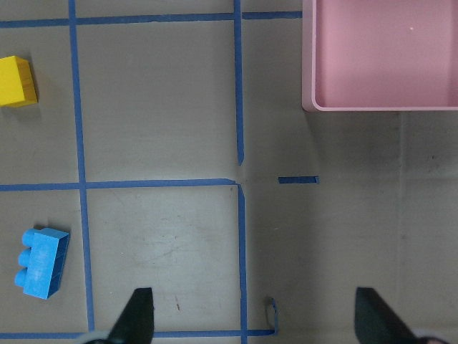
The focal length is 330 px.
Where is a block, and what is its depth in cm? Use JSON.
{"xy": [44, 259], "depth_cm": 48.2}
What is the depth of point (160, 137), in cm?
49.6
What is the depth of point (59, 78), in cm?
49.1
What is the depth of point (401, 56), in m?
0.478
